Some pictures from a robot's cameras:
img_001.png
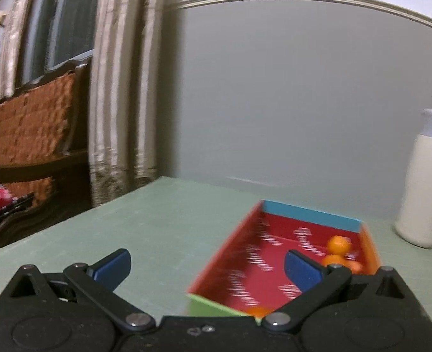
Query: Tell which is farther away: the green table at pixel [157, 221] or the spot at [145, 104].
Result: The spot at [145, 104].
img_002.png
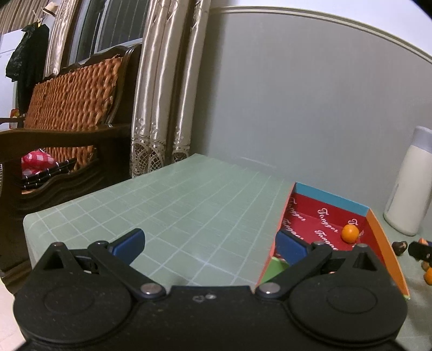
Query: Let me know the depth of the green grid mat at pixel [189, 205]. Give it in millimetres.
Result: 335 mm.
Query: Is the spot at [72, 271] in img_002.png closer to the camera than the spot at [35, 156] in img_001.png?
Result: Yes.
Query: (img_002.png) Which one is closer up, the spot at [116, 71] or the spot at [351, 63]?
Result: The spot at [351, 63].
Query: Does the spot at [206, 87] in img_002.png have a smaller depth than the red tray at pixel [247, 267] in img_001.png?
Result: No.
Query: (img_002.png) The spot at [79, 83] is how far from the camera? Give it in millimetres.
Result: 727 mm.
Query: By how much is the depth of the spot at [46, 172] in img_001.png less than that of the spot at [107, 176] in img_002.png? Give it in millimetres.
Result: 122 mm.
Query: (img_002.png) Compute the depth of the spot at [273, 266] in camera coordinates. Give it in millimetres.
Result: 153 mm.
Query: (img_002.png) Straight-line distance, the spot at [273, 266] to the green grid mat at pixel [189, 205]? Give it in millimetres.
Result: 205 mm.
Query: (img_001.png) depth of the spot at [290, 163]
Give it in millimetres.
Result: 567 mm.
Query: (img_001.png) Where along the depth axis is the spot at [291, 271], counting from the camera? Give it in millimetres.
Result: 124 mm.
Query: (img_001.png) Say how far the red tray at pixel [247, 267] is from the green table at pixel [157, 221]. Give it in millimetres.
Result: 182 mm.
